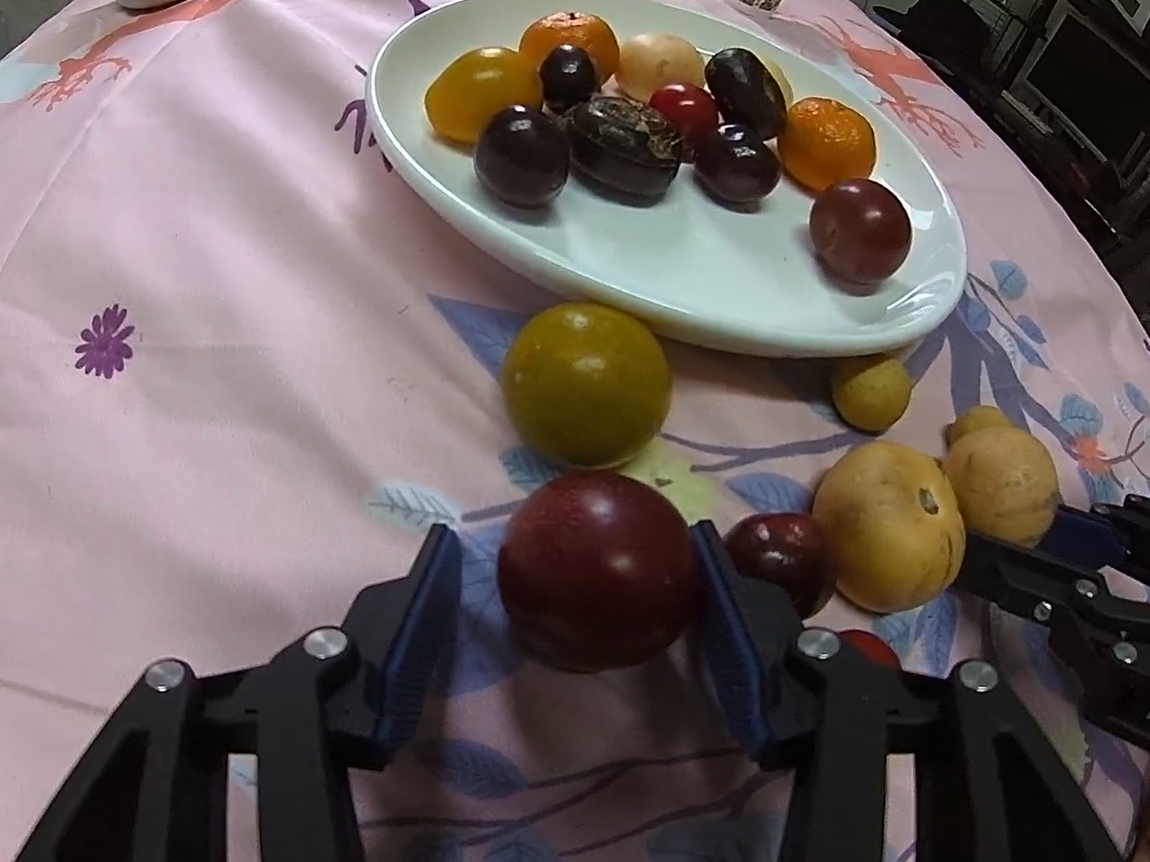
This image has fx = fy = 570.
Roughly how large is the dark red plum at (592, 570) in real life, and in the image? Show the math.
Real span ≈ 3.8 cm
Endpoints: (501, 599), (690, 541)
Span in the image = √((690 − 501)² + (599 − 541)²) = 198 px
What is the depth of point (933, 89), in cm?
37.3
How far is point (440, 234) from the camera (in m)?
0.176
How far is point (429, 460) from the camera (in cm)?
13.6
